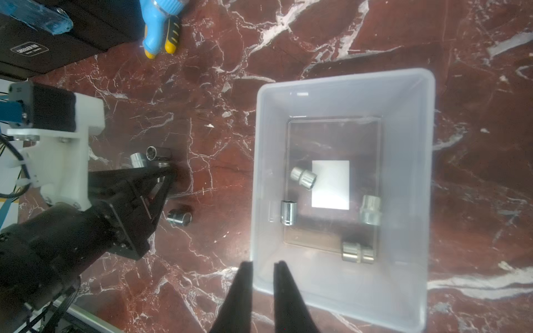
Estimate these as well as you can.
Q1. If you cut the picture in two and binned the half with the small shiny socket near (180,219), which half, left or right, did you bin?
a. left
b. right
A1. a

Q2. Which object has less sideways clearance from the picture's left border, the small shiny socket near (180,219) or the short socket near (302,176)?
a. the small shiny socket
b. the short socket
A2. a

